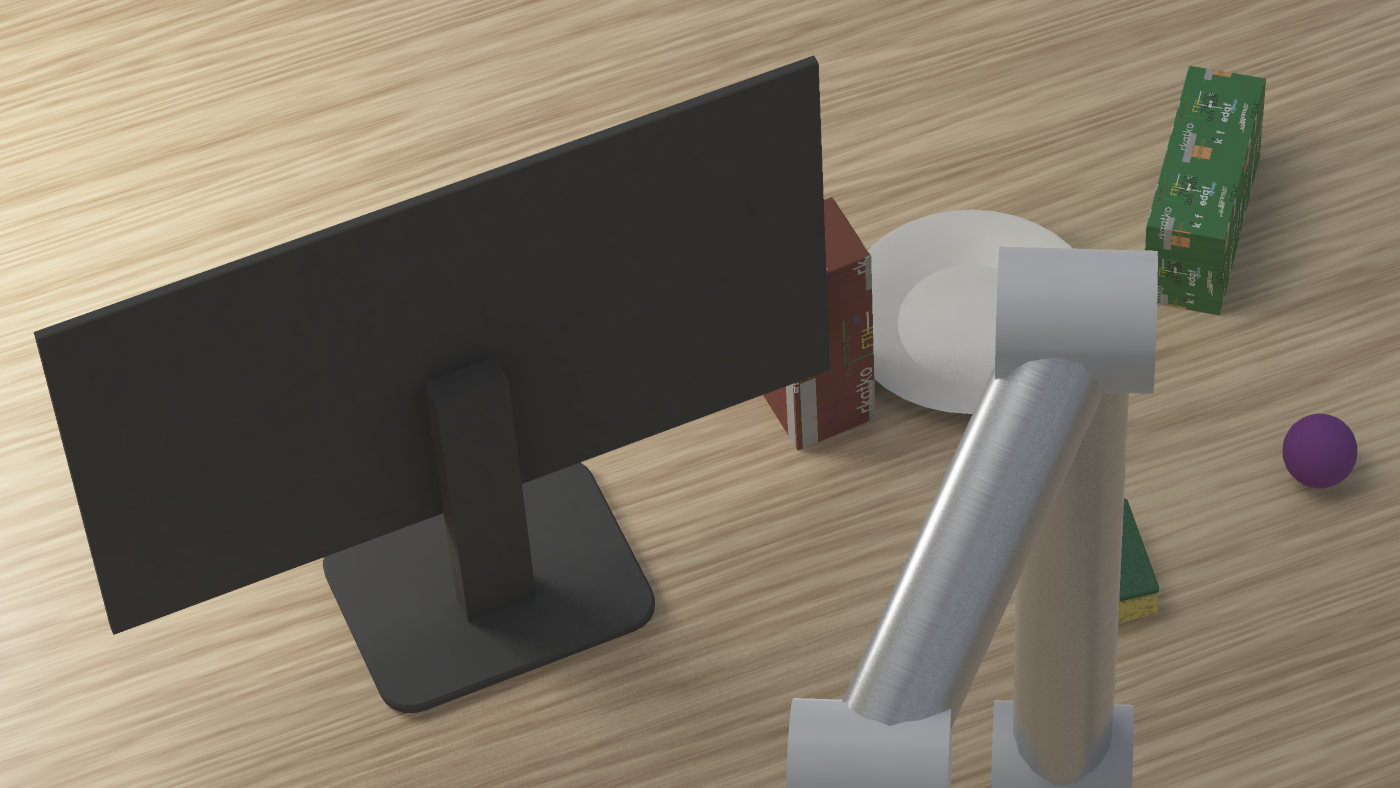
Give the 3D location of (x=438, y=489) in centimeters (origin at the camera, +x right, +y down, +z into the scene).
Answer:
(-19.1, 7.0, 342.0)

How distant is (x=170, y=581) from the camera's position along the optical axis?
337.2 centimetres

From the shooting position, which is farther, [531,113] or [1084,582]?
[531,113]

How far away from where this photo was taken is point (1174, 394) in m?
3.627

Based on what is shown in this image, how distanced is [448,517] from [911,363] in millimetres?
429

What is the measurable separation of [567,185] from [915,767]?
0.618m

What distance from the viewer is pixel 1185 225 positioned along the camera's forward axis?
141.90 inches

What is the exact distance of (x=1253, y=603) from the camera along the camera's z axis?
350.7 centimetres

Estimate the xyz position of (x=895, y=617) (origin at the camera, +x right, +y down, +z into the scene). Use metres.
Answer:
(0.117, 0.134, 2.799)

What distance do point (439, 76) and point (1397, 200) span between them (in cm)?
78.8

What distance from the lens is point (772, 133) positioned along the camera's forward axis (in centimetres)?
326.6

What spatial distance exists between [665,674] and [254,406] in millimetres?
419

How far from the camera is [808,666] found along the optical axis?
3491 mm

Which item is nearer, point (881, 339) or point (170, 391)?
point (170, 391)

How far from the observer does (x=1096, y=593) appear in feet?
9.876

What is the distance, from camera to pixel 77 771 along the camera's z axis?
11.366ft

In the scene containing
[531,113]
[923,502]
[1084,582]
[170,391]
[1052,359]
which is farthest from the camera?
[531,113]
